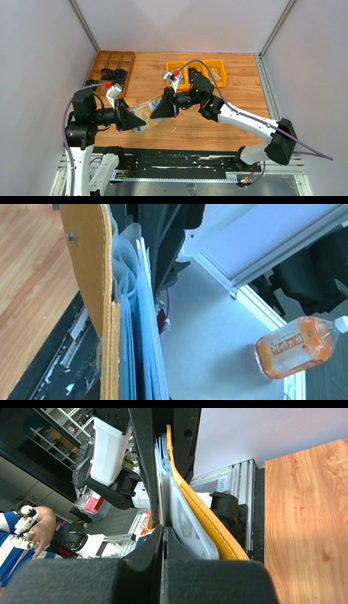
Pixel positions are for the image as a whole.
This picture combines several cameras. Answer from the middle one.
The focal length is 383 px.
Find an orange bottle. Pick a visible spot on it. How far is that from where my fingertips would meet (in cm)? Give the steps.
Where the fingertips would meet: pixel (133, 384), depth ≈ 14.9 cm
Orange bottle: pixel (296, 346), depth ≈ 79.0 cm
Forward = object depth - fingertip depth = 79.0 - 14.9 = 64.1 cm
Right of the fingertips ≈ 33.4 cm
Down from the fingertips ≈ 0.2 cm
Total distance = √(forward² + right² + down²) = √(64.1² + 33.4² + 0.2²) = 72.3 cm
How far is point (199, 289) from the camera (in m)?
0.86
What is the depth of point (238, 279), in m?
0.94
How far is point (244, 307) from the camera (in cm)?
95.6
